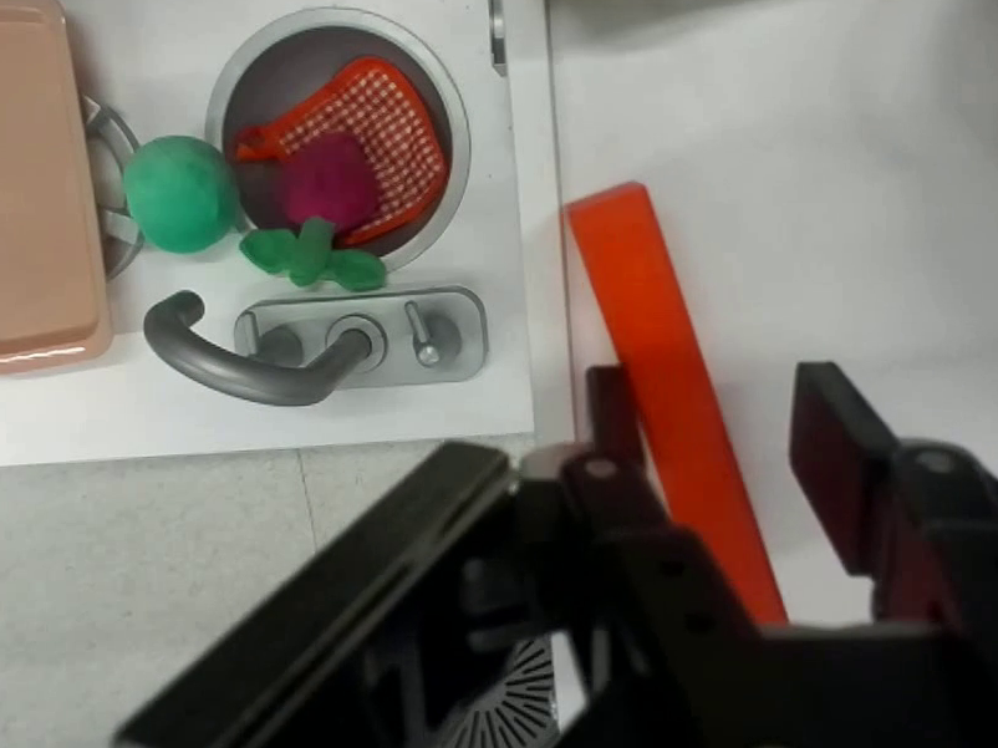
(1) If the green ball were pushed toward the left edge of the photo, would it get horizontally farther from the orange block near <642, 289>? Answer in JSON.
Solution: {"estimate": "yes"}
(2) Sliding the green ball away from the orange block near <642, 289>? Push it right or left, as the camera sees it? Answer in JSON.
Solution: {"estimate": "left"}
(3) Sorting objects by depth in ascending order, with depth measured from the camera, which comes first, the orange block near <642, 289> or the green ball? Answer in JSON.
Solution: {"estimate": "the orange block"}
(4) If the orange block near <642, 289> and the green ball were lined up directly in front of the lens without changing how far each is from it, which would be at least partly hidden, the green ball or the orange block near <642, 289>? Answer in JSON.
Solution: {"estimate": "the green ball"}
